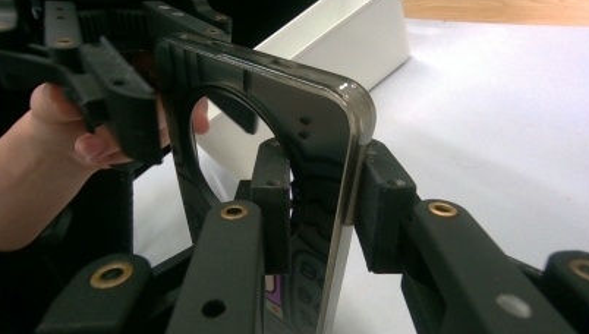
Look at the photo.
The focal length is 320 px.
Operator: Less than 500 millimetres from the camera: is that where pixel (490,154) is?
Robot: Yes.
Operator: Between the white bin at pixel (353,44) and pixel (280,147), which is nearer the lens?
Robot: Pixel (280,147).
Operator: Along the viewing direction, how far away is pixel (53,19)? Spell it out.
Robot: One hundred eighteen millimetres.
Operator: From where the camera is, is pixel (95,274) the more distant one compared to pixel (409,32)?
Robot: No.
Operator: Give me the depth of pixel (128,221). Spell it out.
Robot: Four hundred twenty-seven millimetres.
